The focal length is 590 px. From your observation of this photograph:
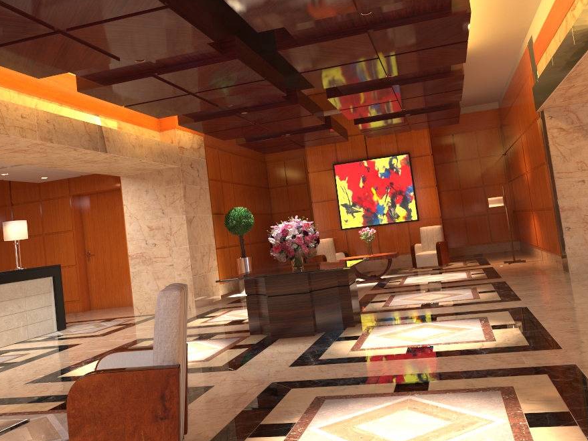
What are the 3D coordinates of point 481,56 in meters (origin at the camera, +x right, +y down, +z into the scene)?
(3.67, -3.21, 11.46)

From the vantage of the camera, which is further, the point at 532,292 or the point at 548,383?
the point at 532,292

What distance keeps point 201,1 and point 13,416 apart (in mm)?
5006

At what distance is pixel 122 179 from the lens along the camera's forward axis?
38.7 ft

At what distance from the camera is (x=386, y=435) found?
3.37 m

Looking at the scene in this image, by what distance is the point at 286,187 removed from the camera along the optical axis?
18080 millimetres

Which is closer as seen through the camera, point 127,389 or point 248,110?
point 127,389

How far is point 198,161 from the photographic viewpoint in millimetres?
12365

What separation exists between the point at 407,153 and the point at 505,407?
38.7 feet

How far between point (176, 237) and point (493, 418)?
8797mm

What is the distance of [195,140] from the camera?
12325 mm

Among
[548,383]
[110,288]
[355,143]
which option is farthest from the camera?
[355,143]

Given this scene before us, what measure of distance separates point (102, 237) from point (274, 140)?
4.63 meters

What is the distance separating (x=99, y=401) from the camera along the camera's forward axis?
303 centimetres

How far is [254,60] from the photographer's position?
7513mm

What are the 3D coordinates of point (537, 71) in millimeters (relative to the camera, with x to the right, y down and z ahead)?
(4081, -2491, 9820)

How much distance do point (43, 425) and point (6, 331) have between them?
5.49 meters

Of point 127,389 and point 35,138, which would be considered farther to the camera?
point 35,138

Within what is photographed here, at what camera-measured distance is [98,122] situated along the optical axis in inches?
375

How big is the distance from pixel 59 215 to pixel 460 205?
34.7 ft

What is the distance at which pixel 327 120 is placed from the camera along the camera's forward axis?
12464 mm

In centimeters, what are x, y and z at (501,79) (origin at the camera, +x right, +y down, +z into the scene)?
(485, -330, 1371)

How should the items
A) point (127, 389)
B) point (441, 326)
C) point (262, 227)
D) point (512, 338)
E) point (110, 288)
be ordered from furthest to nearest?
point (262, 227) → point (110, 288) → point (441, 326) → point (512, 338) → point (127, 389)
